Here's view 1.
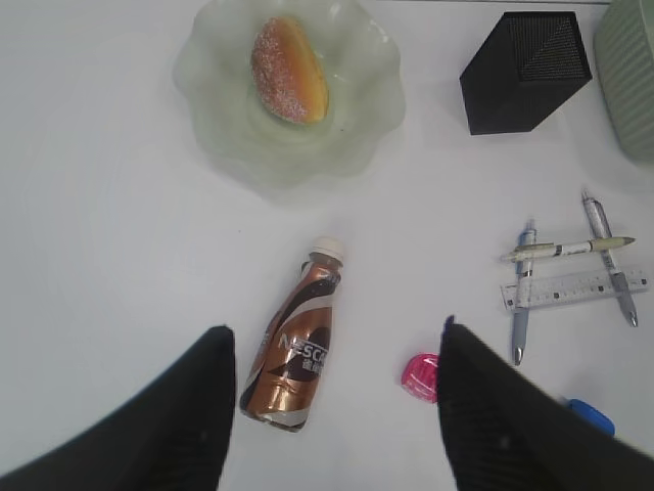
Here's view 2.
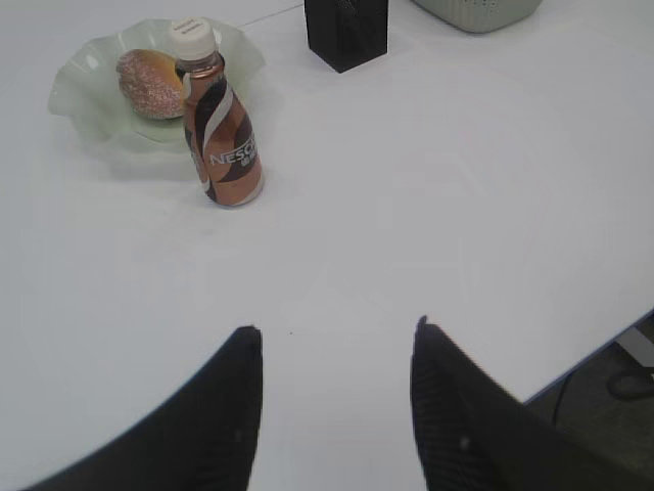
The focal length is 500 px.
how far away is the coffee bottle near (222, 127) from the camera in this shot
The coffee bottle near (222, 127) has a depth from the camera of 16.0 inches.

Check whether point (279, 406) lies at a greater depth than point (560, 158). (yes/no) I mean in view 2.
no

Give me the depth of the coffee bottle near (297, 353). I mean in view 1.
Relative to the camera, the coffee bottle near (297, 353) sits at a depth of 16.1 inches.

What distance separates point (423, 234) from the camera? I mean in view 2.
From the lens, point (423, 234) is about 17.3 inches away.

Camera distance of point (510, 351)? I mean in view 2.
The camera depth at point (510, 351) is 14.5 inches.

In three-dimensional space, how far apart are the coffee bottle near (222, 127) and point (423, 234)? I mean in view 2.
The Euclidean distance from the coffee bottle near (222, 127) to point (423, 234) measures 7.6 inches.

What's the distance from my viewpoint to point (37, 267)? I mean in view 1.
The distance from the camera to point (37, 267) is 17.9 inches.

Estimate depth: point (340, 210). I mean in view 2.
From the lens, point (340, 210) is about 18.2 inches away.

